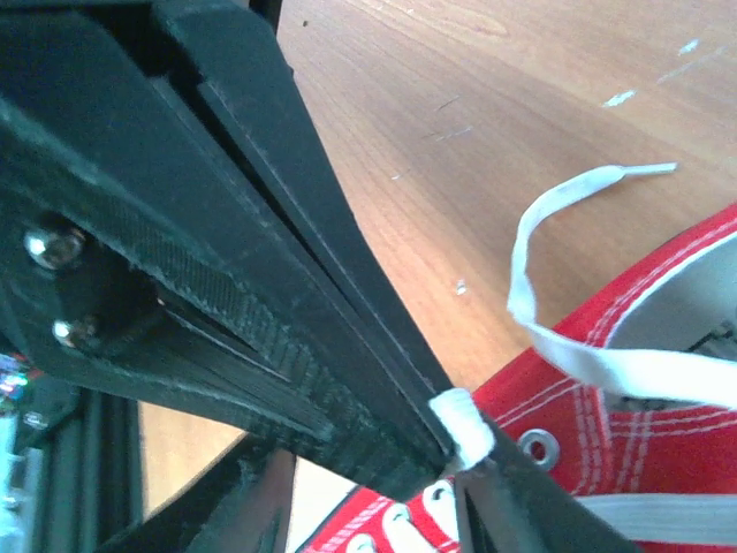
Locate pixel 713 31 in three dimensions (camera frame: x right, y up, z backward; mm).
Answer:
(162, 115, -211)

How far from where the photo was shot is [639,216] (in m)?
0.19

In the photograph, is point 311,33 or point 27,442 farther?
point 311,33

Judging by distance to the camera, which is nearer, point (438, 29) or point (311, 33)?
point (438, 29)

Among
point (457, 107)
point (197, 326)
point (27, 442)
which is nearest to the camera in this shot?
point (197, 326)

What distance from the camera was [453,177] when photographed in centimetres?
24.7

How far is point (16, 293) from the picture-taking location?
7.0 centimetres

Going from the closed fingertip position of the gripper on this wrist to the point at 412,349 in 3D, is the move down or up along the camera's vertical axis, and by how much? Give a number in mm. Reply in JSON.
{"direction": "up", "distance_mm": 23}

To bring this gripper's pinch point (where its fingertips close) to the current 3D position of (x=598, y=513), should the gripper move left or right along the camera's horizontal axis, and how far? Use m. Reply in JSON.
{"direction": "right", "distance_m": 0.049}

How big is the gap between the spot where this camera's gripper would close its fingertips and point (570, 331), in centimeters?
6.4

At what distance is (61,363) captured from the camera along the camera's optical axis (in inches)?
3.23

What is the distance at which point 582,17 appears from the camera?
0.848 feet

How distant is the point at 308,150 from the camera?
2.78 inches

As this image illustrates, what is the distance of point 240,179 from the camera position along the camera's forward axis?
0.06 metres

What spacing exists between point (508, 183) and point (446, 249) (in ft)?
0.15

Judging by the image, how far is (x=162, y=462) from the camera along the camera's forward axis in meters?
0.25

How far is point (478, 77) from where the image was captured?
27.8cm

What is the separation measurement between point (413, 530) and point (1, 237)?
0.11m

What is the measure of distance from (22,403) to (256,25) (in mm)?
390

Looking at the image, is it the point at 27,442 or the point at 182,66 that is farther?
the point at 27,442

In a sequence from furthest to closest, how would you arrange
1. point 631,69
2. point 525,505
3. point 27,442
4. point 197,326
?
point 27,442, point 631,69, point 197,326, point 525,505

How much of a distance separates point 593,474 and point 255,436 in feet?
0.25

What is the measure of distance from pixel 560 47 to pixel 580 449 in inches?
9.32

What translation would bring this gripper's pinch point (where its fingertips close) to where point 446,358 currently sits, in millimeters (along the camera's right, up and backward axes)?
(33, -3, -103)

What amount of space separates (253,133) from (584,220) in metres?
0.17

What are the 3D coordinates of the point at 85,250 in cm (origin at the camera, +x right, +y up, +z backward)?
(-4.2, 0.4, -6.6)

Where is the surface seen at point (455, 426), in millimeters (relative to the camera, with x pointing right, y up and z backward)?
(12, -21, -64)
